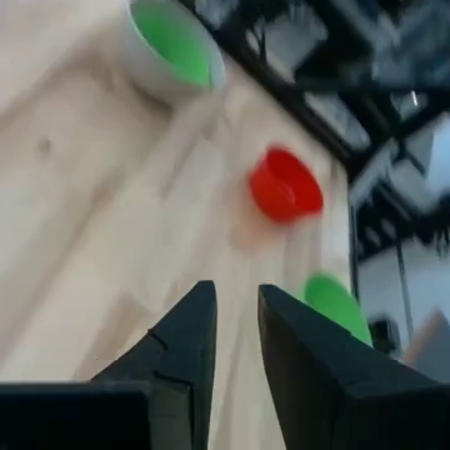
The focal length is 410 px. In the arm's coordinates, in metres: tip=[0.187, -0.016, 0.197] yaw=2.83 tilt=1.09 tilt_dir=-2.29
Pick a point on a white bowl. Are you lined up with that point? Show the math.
White bowl: at (154, 75)
Where the gripper would land if lowered vertically: (16, 412)
Gap right in the image ≈ 0.045 m
Gap up in the image ≈ 0.326 m
Image right, in the arm's axes = (cos(yaw), sin(yaw)) = (cos(2.83), sin(2.83)) = (-0.952, 0.307)
Image up, in the arm's axes = (-sin(yaw), cos(yaw)) = (-0.307, -0.952)
Move = gap right · image right + gap up · image up = 0.045 · (-0.952, 0.307) + 0.326 · (-0.307, -0.952) = (-0.143, -0.297) m
New position = tip + move = (0.187, -0.016) + (-0.143, -0.297) = (0.044, -0.313) m
Distance to move = √((-0.143)² + (-0.297)²) = 0.330 m
Lined up (within 0.02 m)? 0.330 ≥ 0.02, so no
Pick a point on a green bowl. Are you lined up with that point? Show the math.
Green bowl: at (326, 295)
Where the gripper would land if lowered vertically: (16, 412)
Gap right in the image ≈ 0.304 m
Gap up in the image ≈ 0.157 m
Image right, in the arm's axes = (cos(yaw), sin(yaw)) = (cos(2.83), sin(2.83)) = (-0.952, 0.307)
Image up, in the arm's axes = (-sin(yaw), cos(yaw)) = (-0.307, -0.952)
Move = gap right · image right + gap up · image up = 0.304 · (-0.952, 0.307) + 0.157 · (-0.307, -0.952) = (-0.338, -0.056) m
New position = tip + move = (0.187, -0.016) + (-0.338, -0.056) = (-0.151, -0.072) m
Distance to move = √((-0.338)² + (-0.056)²) = 0.343 m
Lined up (within 0.02 m)? 0.343 ≥ 0.02, so no
